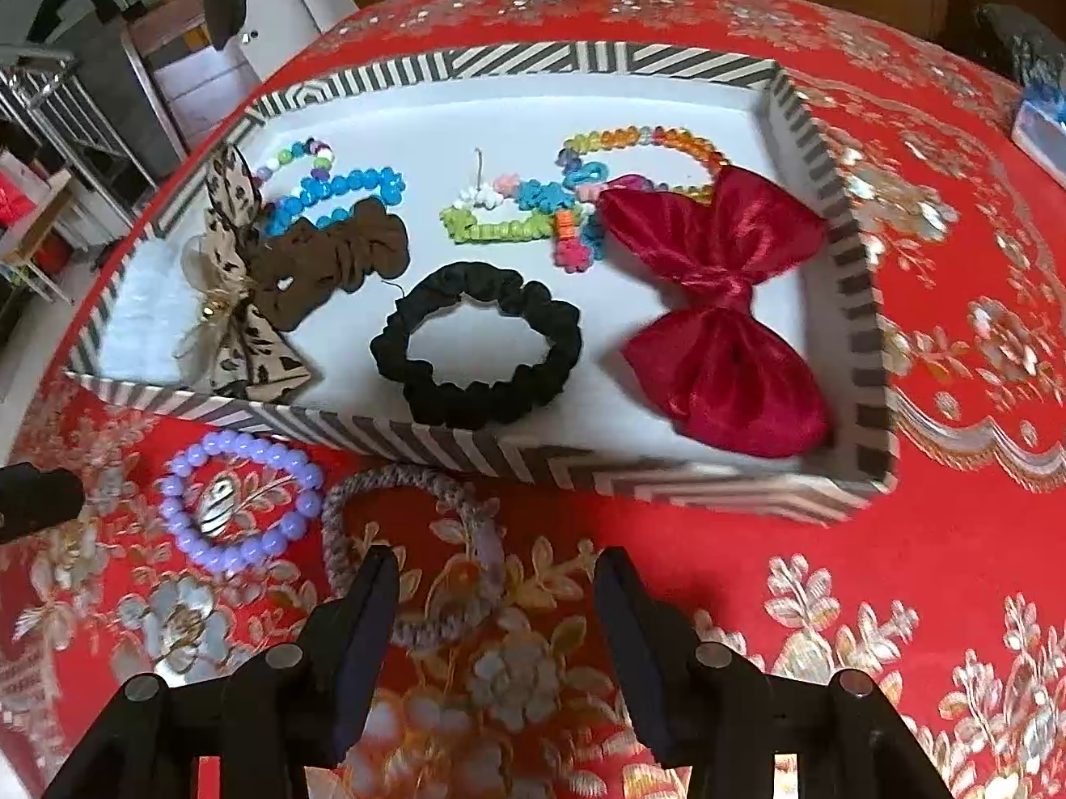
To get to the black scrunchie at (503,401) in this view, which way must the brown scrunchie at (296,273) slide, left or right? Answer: right
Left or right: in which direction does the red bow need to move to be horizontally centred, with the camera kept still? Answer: left
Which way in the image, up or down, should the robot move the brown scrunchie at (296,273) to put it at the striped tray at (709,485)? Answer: down
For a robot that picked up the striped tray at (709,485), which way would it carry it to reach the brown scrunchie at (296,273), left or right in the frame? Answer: left
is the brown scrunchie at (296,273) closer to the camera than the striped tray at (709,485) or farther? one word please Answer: farther
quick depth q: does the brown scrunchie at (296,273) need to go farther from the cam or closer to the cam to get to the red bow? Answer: closer
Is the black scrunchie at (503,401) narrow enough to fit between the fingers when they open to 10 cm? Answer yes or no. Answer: yes
